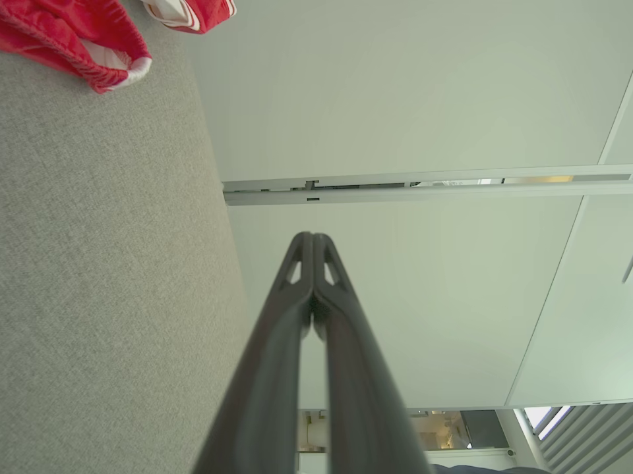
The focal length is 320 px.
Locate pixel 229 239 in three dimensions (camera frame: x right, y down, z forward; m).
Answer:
(-0.130, 0.003, 0.478)

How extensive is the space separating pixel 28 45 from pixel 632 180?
1213mm

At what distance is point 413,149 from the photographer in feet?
2.66

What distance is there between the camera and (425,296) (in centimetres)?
106.7

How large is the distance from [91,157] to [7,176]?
0.192 ft

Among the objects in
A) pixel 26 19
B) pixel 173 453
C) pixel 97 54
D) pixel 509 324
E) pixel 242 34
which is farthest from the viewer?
pixel 509 324

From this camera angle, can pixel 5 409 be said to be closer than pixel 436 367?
Yes

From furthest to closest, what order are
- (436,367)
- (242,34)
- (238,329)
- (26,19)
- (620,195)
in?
(436,367), (620,195), (242,34), (238,329), (26,19)

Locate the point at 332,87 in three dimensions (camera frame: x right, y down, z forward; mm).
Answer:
(37, -343, 727)

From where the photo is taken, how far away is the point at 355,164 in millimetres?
835

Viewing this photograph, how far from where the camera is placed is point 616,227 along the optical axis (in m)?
0.93

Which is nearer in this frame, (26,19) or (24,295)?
(26,19)

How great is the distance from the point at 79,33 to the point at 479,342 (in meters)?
1.32

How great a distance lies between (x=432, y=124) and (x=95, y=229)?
30.03 inches

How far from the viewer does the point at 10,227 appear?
145 mm

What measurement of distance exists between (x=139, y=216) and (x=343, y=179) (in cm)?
66.7

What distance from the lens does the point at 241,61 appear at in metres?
0.69

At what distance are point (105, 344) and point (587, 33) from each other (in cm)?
99.2

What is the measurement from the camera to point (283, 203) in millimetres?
902

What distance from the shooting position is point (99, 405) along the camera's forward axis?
20.5 cm

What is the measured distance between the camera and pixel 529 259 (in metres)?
0.98

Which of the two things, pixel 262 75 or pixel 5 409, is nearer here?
pixel 5 409

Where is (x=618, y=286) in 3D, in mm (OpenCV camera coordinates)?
(960, 159, 1035)
